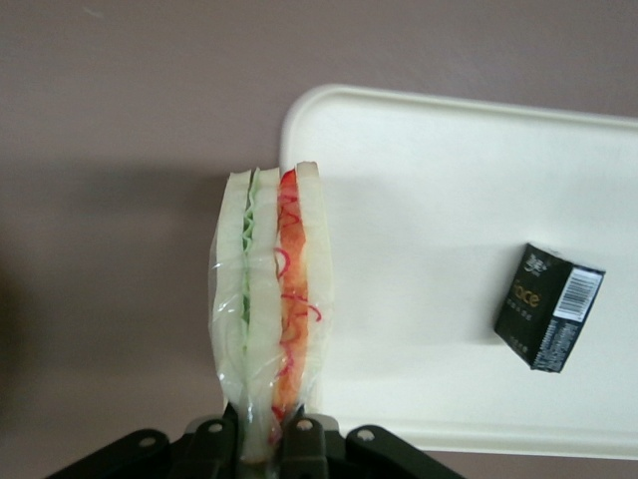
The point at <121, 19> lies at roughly 9.4 inches from the camera.
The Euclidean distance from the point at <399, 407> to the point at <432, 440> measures 1.7 inches.
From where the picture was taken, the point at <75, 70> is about 9.6 inches away.
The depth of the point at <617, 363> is 12.3 inches.
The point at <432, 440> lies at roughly 12.6 inches from the camera.
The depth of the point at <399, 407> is 12.3 inches.
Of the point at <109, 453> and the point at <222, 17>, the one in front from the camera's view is the point at <109, 453>.
